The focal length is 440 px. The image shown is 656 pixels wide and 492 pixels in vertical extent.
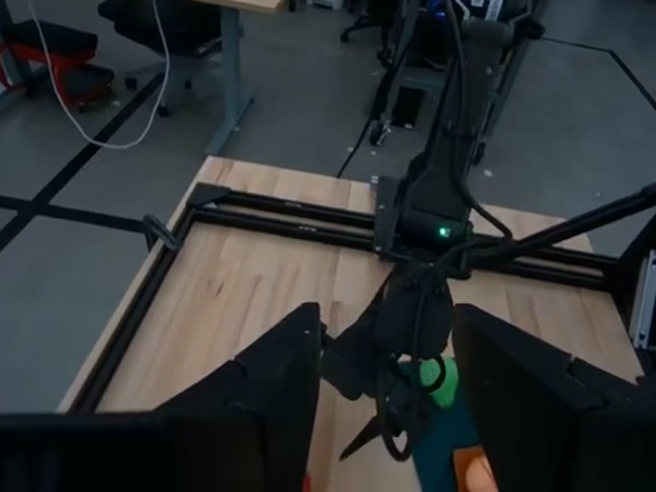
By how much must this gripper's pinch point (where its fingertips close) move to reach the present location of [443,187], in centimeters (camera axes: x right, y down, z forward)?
(9.8, -7.7, 32.2)

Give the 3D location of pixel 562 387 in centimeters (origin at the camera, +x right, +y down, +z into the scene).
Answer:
(3.4, 2.1, 6.2)

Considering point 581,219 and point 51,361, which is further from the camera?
point 51,361

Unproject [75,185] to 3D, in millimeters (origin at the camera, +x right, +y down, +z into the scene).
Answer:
(-1162, -280, 2086)

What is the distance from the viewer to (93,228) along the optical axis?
74.72 inches

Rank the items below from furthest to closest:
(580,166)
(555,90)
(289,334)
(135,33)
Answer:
1. (555,90)
2. (580,166)
3. (135,33)
4. (289,334)

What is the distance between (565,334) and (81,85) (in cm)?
282.8

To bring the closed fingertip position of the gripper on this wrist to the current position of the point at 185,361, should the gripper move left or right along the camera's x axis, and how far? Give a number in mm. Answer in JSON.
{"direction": "left", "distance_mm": 197}

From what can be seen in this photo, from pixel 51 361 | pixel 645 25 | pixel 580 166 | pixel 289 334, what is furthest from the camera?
pixel 645 25

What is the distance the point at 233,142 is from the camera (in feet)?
8.11

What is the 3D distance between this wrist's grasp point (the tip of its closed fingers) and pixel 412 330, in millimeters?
273

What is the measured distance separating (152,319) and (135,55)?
2995 millimetres

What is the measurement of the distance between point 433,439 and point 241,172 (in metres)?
0.58

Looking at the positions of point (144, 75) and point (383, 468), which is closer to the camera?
point (383, 468)

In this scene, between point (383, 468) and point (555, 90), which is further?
point (555, 90)

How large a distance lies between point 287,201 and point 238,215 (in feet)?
0.30

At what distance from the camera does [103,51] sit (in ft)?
9.98

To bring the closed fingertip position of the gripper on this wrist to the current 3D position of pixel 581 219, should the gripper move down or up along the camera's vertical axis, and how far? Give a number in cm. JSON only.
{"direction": "up", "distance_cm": 6.1}

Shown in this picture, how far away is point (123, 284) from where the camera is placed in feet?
5.58

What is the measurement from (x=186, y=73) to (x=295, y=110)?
68.2cm

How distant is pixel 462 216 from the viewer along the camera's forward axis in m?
0.43

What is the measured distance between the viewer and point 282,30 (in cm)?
373.6

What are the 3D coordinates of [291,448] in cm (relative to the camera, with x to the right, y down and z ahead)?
(-0.6, 3.4, 7.5)

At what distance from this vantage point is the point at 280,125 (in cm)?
266.0

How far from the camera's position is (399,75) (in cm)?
248.0

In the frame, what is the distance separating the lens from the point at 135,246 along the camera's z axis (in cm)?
185.0

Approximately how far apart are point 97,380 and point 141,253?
1.38 meters
